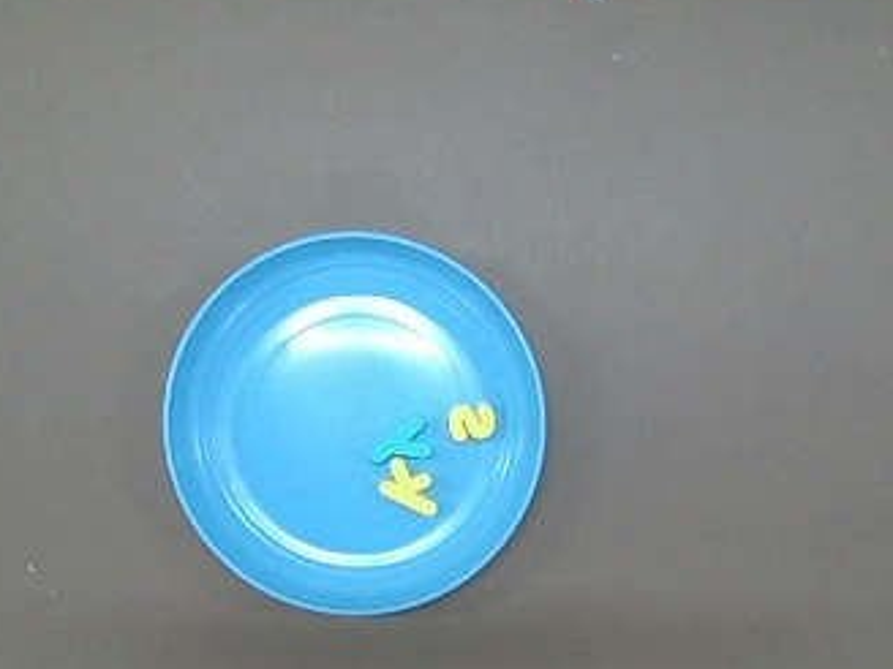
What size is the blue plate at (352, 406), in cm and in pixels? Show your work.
Physical span ≈ 19.7 cm
Opposite edges: (355, 232), (355, 613)
Apparent span = 613 − 232 = 381 px
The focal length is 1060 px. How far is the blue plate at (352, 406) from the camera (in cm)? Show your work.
Distance = focal length × physical span ÷ apparent span = 1060 × 19.7 ÷ 381 = 54.8 cm
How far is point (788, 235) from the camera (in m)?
0.552
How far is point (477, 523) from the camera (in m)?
0.558
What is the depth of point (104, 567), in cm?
57.9
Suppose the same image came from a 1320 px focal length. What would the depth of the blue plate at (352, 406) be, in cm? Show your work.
Distance = focal length × physical span ÷ apparent span = 1320 × 19.7 ÷ 381 = 68.3 cm
